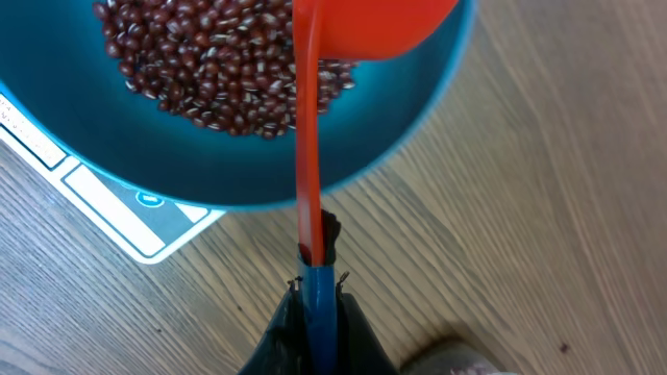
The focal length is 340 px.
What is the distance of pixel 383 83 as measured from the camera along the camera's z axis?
0.532 ft

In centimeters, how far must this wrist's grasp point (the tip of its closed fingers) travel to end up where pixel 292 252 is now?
15.0

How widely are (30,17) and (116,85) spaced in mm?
36

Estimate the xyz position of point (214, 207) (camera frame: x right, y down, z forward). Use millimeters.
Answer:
(-42, 8, 122)

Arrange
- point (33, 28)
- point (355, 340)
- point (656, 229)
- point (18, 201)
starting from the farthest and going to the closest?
1. point (656, 229)
2. point (18, 201)
3. point (33, 28)
4. point (355, 340)

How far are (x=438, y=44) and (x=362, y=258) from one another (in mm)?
164

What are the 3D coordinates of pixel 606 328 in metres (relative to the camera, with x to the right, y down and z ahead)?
(0.256, 0.133, 0.312)

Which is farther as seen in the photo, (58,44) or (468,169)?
(468,169)

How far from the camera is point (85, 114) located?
0.423 ft

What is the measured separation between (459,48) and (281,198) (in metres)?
0.086

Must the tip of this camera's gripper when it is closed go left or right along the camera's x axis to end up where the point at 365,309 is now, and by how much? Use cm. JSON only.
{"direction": "right", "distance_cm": 2.7}

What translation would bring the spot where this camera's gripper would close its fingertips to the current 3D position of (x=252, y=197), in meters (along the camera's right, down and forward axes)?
(-0.030, -0.030, 0.036)

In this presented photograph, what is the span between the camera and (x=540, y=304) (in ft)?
0.956

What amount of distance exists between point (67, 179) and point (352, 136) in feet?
0.548

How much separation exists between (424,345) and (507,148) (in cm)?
17.2

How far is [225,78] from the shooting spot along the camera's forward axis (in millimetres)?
161

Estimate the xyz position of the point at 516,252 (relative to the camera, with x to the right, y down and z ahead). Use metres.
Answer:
(0.152, 0.055, 0.275)

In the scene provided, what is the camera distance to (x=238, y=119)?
17.0 cm

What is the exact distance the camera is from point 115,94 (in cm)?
15.1

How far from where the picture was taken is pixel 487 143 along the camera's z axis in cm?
24.8

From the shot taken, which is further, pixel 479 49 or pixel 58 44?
pixel 479 49

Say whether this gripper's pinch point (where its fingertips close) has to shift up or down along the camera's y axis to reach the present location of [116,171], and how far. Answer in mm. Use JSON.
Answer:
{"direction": "up", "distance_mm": 40}

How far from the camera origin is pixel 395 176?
24.2cm

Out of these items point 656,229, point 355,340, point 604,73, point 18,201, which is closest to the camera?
point 355,340

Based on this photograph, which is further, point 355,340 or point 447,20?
point 447,20

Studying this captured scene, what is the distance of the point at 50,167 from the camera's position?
19.0 centimetres

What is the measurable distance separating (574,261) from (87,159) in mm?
348
